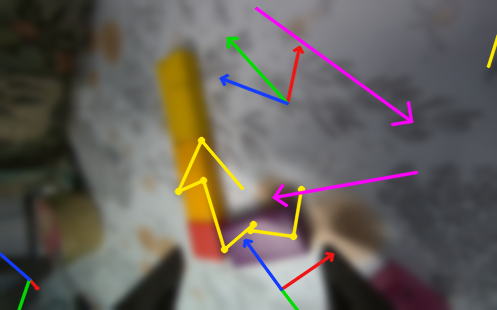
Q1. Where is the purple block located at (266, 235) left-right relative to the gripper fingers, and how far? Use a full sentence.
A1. The left-right offset of the purple block located at (266, 235) with respect to the end effector is 0.009 metres right.

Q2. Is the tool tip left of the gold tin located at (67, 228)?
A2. no

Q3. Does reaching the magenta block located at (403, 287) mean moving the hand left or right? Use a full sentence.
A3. Horizontally, the magenta block located at (403, 287) is offset from the gripper to the right.

